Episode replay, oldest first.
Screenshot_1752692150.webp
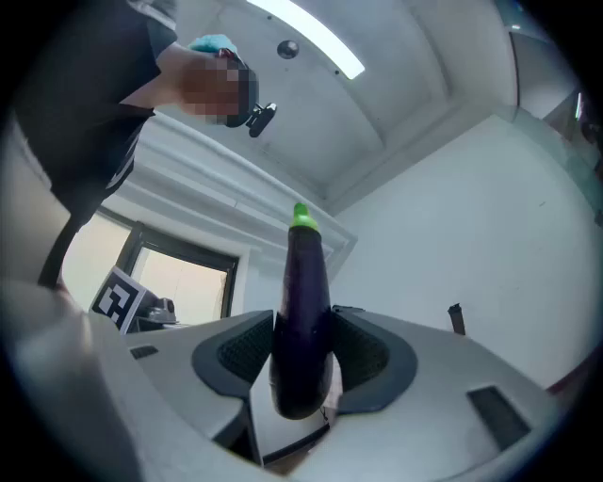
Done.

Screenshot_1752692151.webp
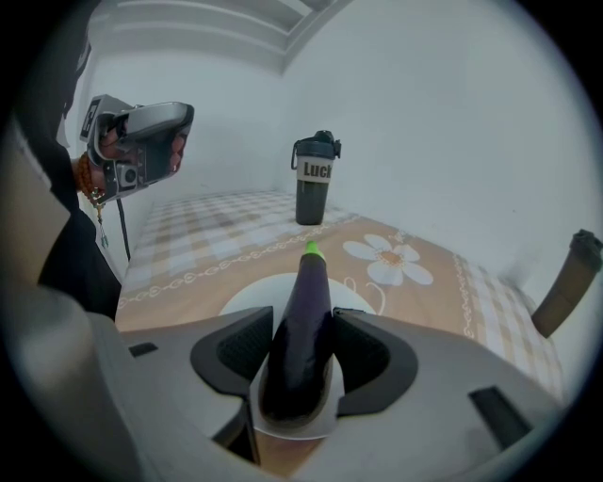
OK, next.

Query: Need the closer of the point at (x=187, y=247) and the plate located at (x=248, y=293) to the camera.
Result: the plate located at (x=248, y=293)
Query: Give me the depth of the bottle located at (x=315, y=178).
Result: 0.28 meters
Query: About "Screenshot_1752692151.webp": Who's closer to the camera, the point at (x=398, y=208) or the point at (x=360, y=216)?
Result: the point at (x=398, y=208)
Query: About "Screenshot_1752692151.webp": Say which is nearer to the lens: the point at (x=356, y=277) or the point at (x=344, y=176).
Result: the point at (x=356, y=277)
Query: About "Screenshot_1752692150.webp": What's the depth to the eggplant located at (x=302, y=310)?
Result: 0.10 meters
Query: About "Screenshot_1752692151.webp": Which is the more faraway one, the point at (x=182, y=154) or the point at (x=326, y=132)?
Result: the point at (x=326, y=132)
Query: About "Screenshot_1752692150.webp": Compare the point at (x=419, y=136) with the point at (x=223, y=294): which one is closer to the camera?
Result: the point at (x=223, y=294)
